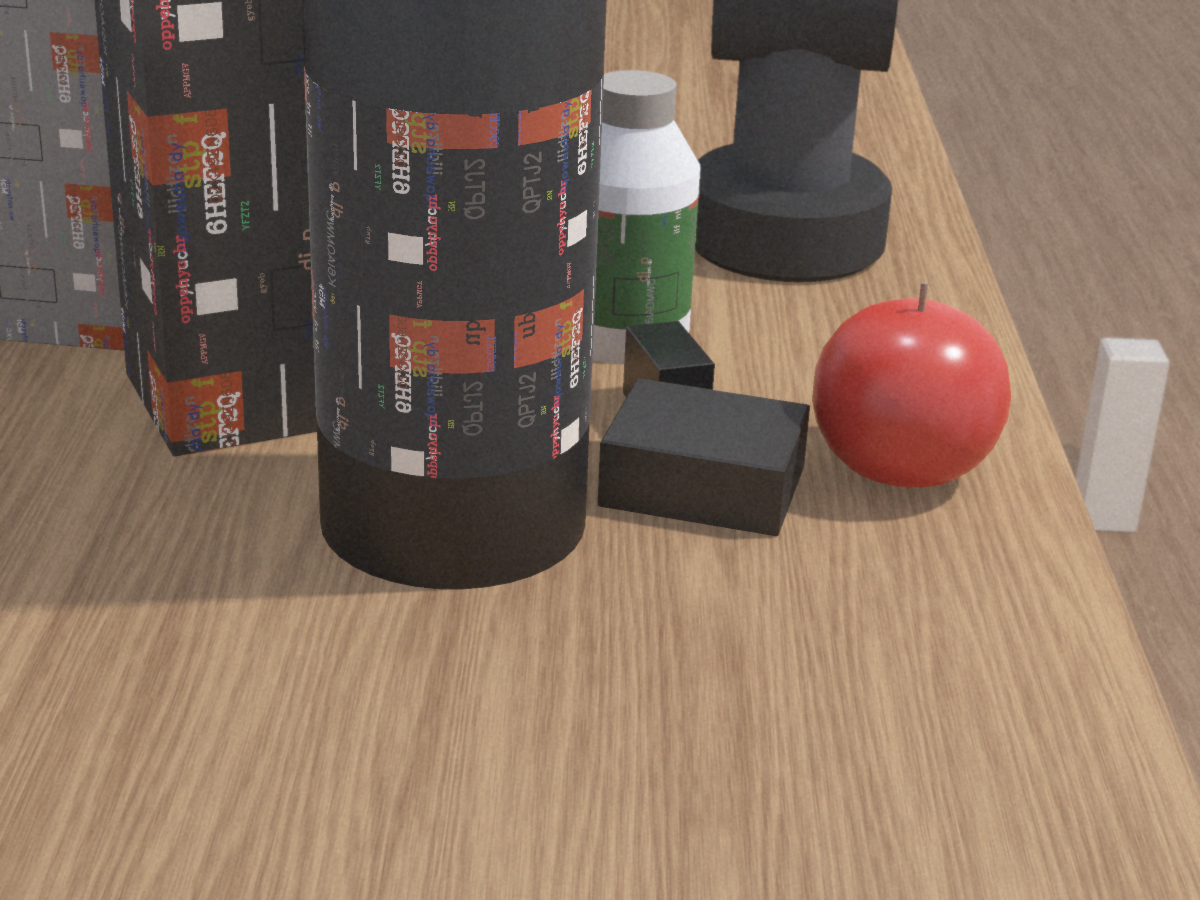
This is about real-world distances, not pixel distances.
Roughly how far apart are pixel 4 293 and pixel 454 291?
0.852ft

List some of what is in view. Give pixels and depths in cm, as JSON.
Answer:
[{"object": "box", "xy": [704, 456], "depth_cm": 64.4}]

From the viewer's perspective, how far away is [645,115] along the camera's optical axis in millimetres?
725

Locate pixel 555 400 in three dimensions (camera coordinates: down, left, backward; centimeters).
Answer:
(-1.5, 1.4, -59.9)

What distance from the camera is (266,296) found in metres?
0.669

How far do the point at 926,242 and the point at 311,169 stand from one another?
1.258 feet

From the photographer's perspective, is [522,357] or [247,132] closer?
[522,357]

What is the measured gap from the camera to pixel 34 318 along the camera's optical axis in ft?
2.466

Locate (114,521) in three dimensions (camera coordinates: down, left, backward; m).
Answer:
(0.023, 0.159, -0.643)

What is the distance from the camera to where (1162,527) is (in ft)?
8.163

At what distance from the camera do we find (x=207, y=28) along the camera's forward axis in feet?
2.029

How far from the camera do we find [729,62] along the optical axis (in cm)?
111.0

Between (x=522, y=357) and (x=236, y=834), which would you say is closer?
(x=236, y=834)

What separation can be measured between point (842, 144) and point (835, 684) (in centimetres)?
32.5

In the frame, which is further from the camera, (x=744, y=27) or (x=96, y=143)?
(x=744, y=27)

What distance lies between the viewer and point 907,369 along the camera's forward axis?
64.6 cm

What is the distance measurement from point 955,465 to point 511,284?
0.178 meters

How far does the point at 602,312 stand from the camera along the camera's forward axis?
0.752m
